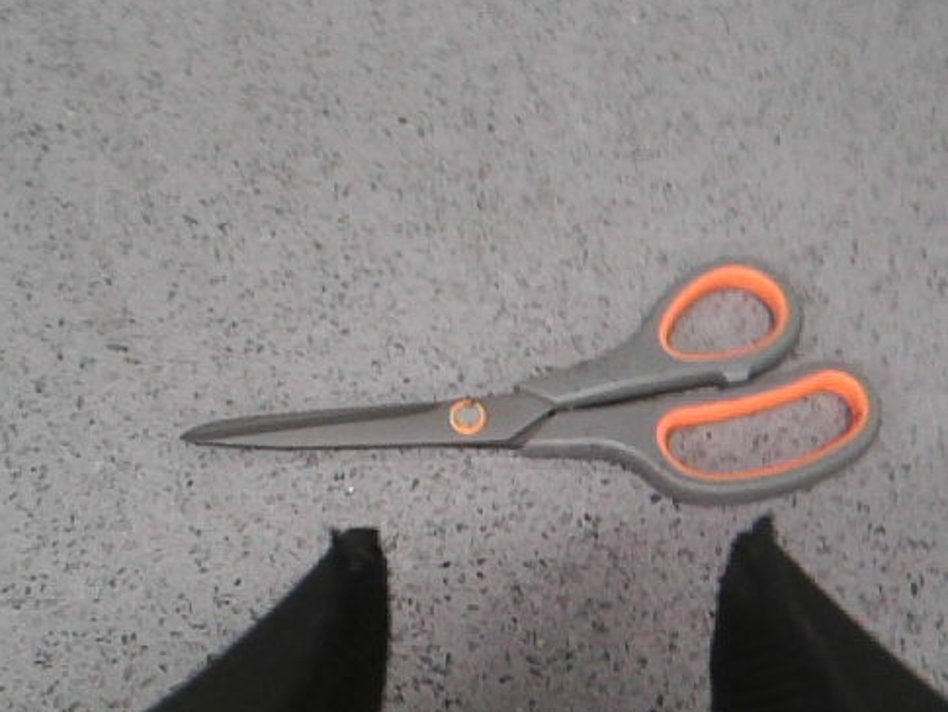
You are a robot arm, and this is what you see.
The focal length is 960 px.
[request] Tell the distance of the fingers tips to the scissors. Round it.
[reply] Approximately 17 cm.
